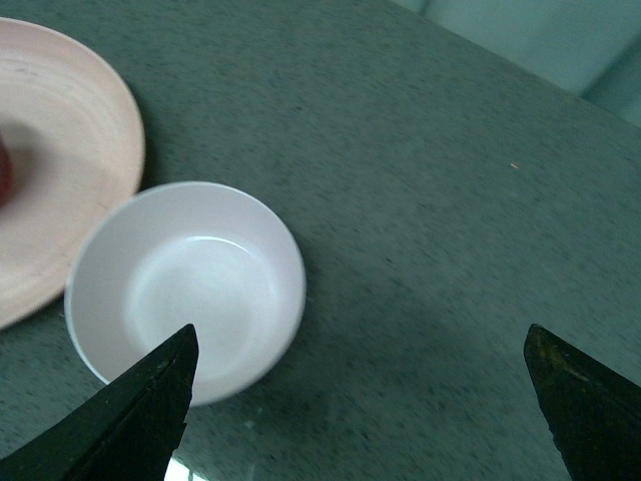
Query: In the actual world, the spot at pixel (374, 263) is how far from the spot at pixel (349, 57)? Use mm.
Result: 186
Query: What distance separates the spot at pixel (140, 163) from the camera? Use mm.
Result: 252
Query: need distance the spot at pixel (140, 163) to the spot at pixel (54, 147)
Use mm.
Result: 78
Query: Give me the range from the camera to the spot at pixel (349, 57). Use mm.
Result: 341
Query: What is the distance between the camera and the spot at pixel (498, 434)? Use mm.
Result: 242
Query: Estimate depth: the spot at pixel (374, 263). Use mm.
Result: 275
